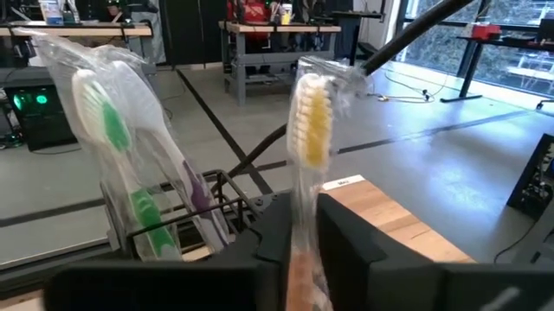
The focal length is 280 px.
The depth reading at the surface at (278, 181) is 1.90 meters.
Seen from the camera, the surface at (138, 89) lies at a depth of 0.11 meters.
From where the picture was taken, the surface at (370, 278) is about 0.06 meters away.
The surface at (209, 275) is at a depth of 0.03 meters.
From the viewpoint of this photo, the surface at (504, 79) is 3.72 meters away.
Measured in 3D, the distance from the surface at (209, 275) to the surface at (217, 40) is 5.07 meters.
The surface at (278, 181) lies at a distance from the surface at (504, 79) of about 3.72 meters.
